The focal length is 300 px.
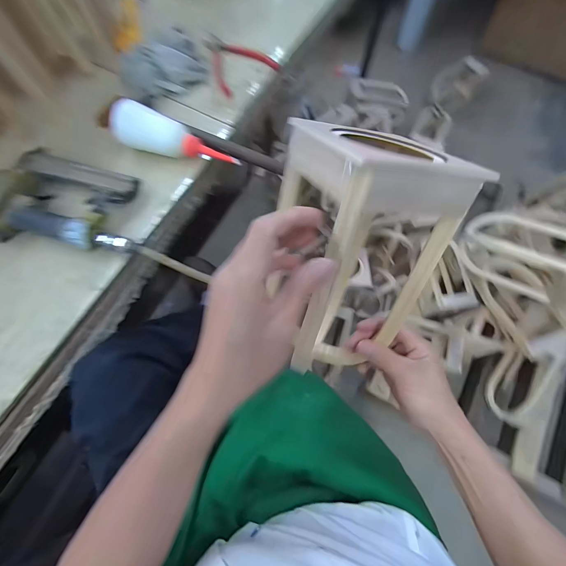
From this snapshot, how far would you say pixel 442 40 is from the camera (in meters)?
1.789

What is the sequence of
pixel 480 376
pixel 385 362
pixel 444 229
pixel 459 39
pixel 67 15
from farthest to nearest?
1. pixel 459 39
2. pixel 480 376
3. pixel 67 15
4. pixel 385 362
5. pixel 444 229

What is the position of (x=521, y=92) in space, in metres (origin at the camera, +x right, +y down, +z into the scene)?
(1.119, -0.891, 1.390)

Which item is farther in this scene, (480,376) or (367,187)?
(480,376)

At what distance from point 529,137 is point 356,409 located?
5.125ft

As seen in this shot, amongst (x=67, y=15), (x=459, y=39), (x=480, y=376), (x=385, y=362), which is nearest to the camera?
(x=385, y=362)

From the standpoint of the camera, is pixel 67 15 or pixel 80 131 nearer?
pixel 67 15

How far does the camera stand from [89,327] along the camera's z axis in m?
0.421

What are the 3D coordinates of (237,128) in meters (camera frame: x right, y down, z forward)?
(-0.077, -0.263, 0.507)

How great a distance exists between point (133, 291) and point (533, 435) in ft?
3.642

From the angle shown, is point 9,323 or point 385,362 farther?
point 9,323

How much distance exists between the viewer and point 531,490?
0.806 m

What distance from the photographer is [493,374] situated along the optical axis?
2.970ft

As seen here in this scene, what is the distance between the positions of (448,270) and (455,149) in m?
0.983

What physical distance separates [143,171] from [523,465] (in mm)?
1198

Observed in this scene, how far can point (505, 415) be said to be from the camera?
0.874 m

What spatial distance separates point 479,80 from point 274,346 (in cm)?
185.6

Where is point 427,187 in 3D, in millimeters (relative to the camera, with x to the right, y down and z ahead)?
(101, -66, 207)

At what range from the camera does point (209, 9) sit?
60.7 centimetres

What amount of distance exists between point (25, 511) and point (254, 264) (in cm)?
111.2

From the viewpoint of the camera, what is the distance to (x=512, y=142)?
1505mm

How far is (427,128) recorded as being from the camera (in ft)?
4.445

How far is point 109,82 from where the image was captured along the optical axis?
1.782 feet
